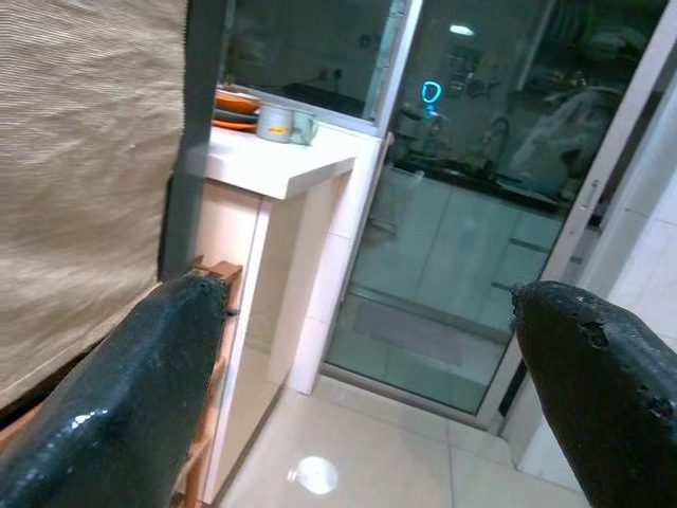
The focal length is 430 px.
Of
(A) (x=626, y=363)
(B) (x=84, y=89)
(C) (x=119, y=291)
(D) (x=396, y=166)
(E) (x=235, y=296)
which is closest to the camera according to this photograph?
(A) (x=626, y=363)

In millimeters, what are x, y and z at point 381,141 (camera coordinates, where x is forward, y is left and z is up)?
(1044, -99, 266)

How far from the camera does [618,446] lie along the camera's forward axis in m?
0.07

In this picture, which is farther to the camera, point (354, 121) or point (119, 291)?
point (354, 121)

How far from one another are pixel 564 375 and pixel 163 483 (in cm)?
7.4

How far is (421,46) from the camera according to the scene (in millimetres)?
1068

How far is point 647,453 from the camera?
62 millimetres

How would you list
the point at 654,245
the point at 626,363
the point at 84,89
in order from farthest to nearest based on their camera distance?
the point at 654,245 → the point at 84,89 → the point at 626,363

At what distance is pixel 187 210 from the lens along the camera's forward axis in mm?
486

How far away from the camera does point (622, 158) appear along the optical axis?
1.01 m

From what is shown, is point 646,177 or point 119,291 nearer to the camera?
point 119,291

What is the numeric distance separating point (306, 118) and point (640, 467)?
0.97m

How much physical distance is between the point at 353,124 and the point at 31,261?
841 millimetres

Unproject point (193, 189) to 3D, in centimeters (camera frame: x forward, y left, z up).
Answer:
(48.4, 16.7, 6.8)

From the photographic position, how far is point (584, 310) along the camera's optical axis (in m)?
0.08

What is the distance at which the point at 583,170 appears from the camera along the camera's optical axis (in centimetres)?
106.2

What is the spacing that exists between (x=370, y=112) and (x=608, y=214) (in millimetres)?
632

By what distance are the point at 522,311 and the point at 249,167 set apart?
573mm

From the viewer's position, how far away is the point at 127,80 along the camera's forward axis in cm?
32.3

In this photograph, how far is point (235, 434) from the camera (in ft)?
2.83

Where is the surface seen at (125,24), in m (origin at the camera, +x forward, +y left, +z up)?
(0.306, 0.155, 0.162)

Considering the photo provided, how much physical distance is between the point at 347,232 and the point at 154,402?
101.8 centimetres

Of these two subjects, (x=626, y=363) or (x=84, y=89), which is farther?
(x=84, y=89)
